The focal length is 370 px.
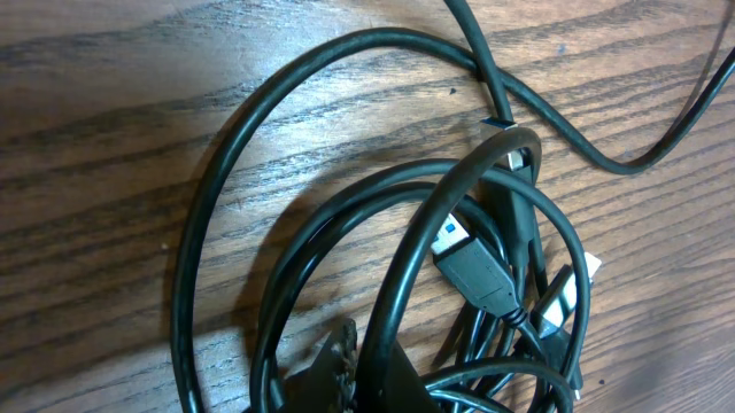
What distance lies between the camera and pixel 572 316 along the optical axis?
6.13 inches

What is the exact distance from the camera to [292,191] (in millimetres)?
96

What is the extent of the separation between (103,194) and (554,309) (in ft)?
0.46

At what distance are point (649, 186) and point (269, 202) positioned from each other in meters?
0.16

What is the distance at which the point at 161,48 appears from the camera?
3.08 inches

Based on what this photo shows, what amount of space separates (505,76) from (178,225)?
0.10 meters

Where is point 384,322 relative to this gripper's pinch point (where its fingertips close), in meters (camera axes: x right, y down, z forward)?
(0.004, -0.012, -0.025)

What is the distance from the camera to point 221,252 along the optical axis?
0.302ft

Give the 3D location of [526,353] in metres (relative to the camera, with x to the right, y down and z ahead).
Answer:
(0.057, 0.053, 0.133)

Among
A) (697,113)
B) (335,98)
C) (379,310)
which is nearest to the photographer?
(379,310)

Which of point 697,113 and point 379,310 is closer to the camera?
point 379,310

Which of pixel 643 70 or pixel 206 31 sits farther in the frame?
pixel 643 70

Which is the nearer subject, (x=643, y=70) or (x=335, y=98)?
(x=335, y=98)

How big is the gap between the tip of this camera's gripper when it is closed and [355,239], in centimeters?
2.7

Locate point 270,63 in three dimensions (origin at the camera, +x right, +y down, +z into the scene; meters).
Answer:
(-0.023, -0.034, 0.088)

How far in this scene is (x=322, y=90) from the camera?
0.09 m

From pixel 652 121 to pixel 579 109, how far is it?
4.6cm

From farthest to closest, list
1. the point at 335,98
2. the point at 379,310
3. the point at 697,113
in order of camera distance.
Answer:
the point at 697,113
the point at 335,98
the point at 379,310

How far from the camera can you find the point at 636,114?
148 mm

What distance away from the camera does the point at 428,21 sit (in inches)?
4.03

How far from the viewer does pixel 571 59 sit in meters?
0.13

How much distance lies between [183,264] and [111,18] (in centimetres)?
5.3

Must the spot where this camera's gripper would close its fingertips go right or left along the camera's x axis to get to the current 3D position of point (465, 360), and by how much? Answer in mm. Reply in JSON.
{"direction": "right", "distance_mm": 34}

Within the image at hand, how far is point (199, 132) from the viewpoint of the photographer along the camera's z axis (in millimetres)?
84

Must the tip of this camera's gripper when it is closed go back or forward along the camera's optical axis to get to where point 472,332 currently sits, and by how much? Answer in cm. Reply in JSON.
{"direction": "forward", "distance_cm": 3.0}

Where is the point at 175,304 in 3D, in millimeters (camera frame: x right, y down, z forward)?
(-46, 23, 88)
